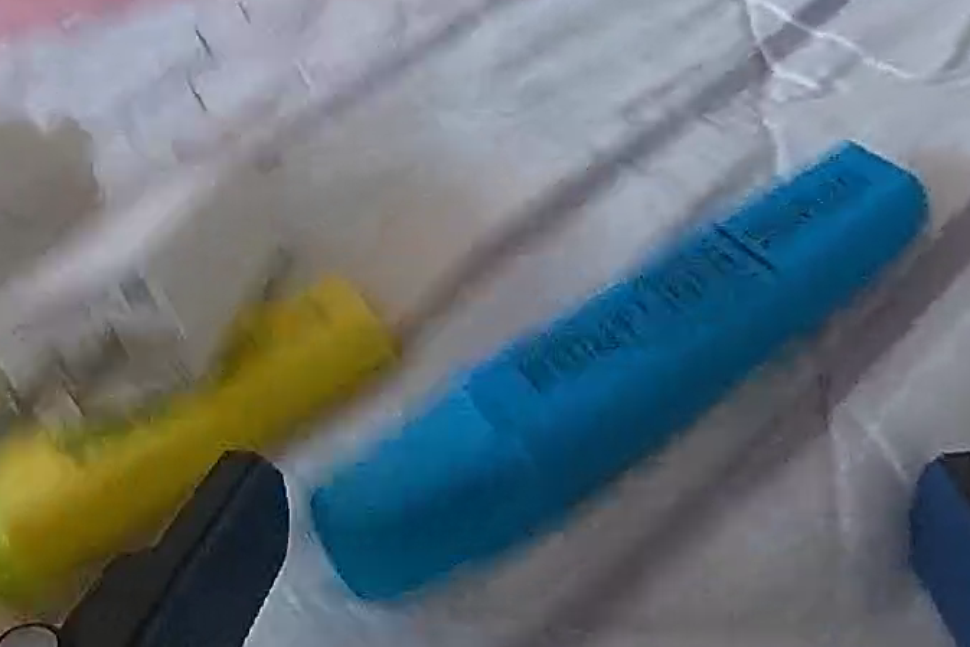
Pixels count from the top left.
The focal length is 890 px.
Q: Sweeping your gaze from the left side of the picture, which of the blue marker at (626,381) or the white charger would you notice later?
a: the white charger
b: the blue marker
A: b
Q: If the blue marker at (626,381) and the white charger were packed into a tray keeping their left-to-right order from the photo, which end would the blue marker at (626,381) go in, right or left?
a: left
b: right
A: b
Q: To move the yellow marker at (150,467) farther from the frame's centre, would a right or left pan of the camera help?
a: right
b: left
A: a
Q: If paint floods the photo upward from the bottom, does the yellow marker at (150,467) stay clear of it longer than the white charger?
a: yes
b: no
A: b
